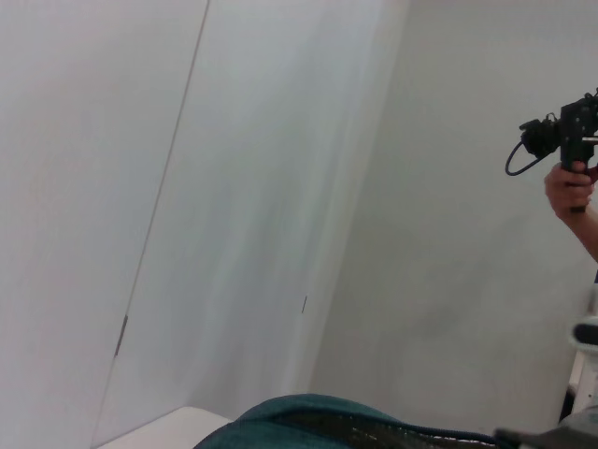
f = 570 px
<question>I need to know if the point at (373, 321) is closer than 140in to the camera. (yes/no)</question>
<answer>yes</answer>
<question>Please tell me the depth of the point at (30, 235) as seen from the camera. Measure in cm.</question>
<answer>The camera is 43.0cm from the point at (30, 235).</answer>
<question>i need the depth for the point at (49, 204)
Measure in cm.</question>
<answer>44.0cm or so.</answer>
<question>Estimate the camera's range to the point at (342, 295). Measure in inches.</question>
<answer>Close to 65.8in.</answer>
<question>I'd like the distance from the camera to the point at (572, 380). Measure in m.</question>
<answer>I'd estimate 1.531m.</answer>
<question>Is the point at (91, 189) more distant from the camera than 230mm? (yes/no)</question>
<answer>yes</answer>
